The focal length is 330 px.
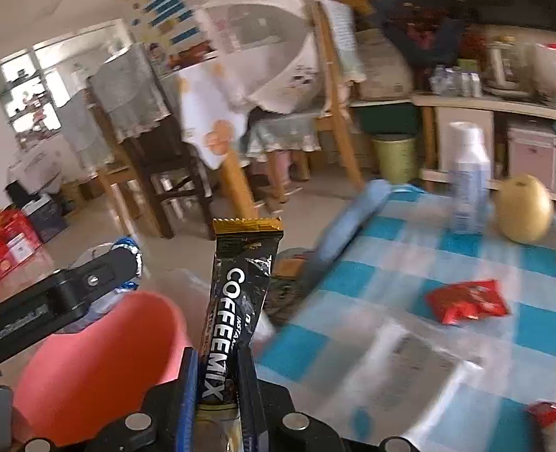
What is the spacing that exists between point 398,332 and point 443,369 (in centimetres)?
6.0

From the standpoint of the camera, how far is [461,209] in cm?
36.3

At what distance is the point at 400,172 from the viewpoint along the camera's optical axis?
1.468 meters

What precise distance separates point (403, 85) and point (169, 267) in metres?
1.354

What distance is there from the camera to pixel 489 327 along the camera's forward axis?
0.818 feet

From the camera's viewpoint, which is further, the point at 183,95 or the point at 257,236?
the point at 183,95

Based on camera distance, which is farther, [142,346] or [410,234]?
[410,234]

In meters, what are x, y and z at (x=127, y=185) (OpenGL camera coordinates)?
(-0.964, 0.287, -1.993)

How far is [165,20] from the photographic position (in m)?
2.014

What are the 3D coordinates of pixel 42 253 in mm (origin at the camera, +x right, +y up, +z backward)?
(-1984, -173, -2287)

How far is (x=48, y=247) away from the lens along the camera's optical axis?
7.700 feet

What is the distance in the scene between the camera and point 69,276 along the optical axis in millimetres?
101

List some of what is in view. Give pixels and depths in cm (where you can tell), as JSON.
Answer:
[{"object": "blue cloth", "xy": [347, 226], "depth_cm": 44.1}, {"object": "green bin", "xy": [395, 156], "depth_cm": 143.8}, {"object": "pink bucket", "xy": [90, 376], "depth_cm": 32.1}, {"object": "clear plastic wrapper", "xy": [412, 365]}, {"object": "white bottle", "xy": [468, 178], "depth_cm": 34.0}]

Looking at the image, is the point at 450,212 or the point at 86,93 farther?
the point at 86,93

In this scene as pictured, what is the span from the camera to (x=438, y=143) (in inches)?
49.57

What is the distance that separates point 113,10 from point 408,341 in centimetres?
475.9

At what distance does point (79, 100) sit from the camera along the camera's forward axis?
4.271ft

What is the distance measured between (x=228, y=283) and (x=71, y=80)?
4.742 m
